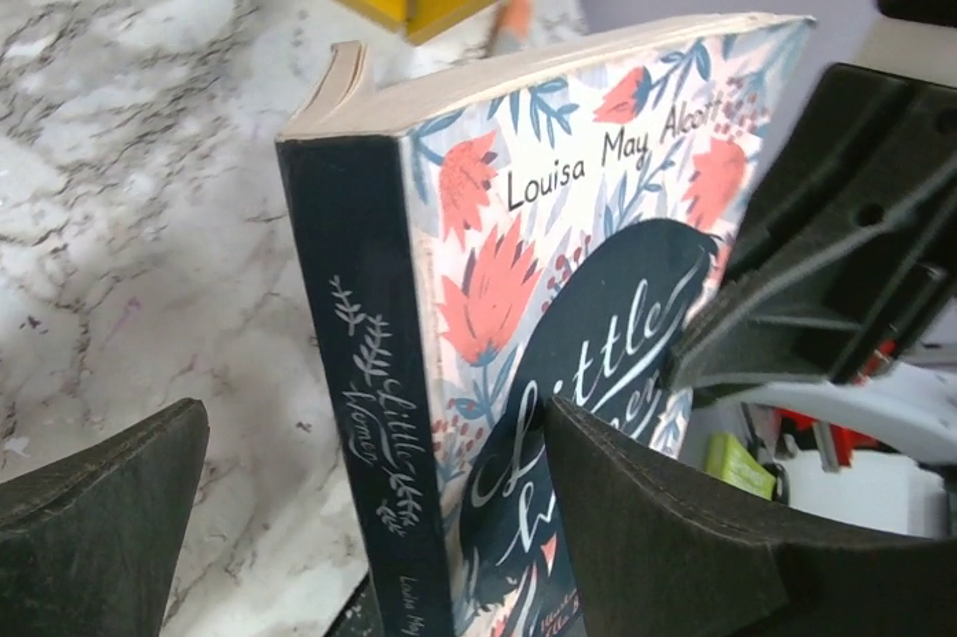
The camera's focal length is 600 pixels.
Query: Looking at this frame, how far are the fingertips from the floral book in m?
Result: about 0.066 m
